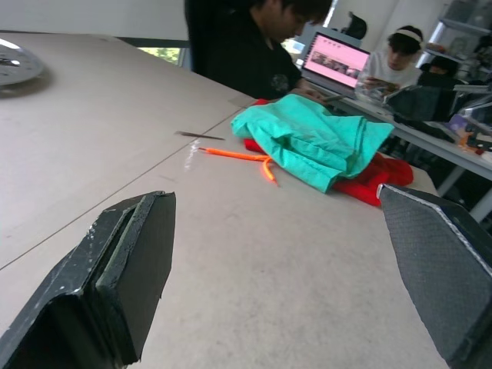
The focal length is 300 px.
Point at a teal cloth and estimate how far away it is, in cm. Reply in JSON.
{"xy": [320, 146], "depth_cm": 39.1}
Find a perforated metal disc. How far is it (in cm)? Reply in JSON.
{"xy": [19, 65], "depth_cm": 39.5}
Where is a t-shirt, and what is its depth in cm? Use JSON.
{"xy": [241, 61], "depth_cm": 89.3}
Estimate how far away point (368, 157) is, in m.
0.415
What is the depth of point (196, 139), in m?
0.404
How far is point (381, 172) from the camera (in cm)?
44.1
